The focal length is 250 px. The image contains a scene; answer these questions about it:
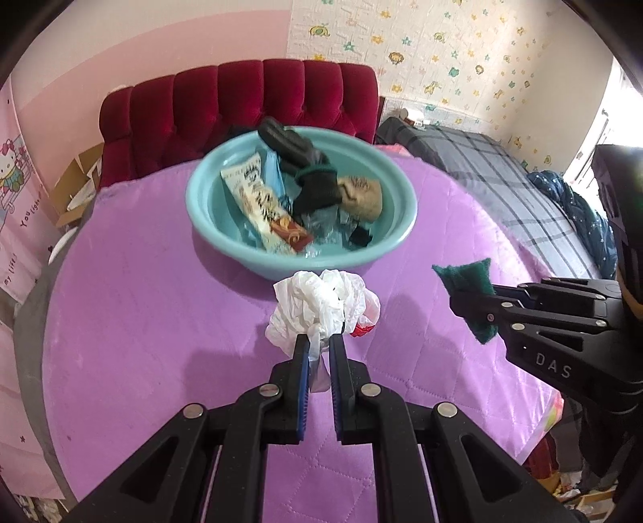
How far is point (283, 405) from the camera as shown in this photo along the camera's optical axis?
73 mm

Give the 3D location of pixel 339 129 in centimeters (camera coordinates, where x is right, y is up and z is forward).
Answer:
(10.1, 67.3, 97.3)

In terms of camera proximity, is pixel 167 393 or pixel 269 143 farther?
pixel 269 143

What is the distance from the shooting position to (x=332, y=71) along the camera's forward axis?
79.4 cm

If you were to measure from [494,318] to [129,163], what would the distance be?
113.6 cm

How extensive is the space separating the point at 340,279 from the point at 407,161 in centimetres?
47.0

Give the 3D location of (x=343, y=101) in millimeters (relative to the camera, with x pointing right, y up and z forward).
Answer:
(117, 788, 894)

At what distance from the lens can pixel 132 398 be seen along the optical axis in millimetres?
189

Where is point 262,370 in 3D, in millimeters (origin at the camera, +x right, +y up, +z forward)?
(-56, -94, 236)

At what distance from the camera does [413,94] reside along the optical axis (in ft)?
3.497

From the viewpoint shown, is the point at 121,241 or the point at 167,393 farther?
the point at 121,241

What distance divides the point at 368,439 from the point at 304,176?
27.3cm

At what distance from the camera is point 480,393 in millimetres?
236

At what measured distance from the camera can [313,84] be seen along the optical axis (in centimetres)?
80.8

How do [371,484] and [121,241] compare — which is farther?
[121,241]

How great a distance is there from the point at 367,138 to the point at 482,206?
2.719 ft

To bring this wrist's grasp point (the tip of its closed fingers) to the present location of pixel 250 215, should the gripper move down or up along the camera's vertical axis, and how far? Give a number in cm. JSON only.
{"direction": "up", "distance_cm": 10.7}

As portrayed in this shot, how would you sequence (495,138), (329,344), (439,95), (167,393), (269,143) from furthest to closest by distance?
(495,138) → (439,95) → (269,143) → (167,393) → (329,344)

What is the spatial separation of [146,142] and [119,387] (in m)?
0.954

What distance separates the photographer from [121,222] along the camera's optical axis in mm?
305

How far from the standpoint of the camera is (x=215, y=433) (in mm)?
61

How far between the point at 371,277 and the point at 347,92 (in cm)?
99.5

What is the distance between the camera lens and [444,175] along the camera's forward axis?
0.471 metres

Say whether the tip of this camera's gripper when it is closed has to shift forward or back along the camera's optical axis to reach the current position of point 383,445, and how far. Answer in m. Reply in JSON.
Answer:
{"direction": "back", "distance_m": 0.079}

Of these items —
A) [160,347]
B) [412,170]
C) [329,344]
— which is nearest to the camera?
[329,344]

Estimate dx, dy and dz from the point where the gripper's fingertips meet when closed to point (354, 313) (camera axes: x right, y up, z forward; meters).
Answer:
(0.021, 0.015, 0.006)

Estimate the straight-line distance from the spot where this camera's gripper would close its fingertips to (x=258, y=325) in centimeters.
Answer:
14.7
